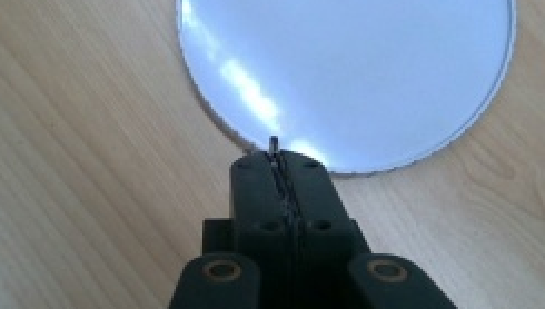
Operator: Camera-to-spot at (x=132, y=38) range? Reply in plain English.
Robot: Maybe 24.9 cm.
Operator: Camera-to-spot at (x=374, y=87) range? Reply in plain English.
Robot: Maybe 24.5 cm.
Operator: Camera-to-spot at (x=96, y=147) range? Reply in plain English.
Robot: Maybe 23.9 cm.
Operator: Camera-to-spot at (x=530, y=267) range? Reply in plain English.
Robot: Maybe 24.5 cm.
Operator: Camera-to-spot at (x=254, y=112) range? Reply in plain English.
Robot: Maybe 23.7 cm.
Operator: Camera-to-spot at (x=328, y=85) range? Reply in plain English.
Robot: Maybe 24.3 cm.
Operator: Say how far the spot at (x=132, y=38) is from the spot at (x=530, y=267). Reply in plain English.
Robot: It's about 23.0 cm.
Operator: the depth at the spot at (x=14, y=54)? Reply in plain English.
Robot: 24.4 cm from the camera.
